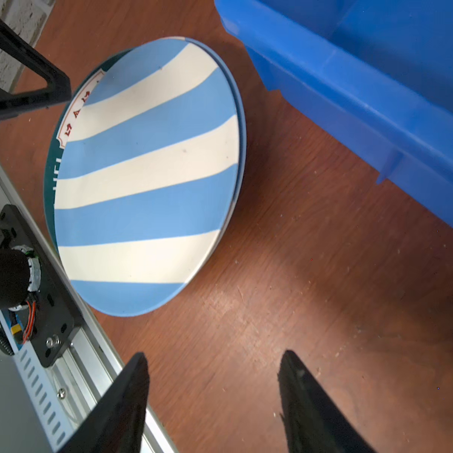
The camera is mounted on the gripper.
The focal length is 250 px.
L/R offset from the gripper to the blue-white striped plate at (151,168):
0.046 m to the left
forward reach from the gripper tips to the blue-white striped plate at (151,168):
0.131 m
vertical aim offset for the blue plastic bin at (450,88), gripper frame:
0.086 m up
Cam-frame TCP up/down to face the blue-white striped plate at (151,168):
up
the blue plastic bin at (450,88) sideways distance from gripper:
0.140 m to the right
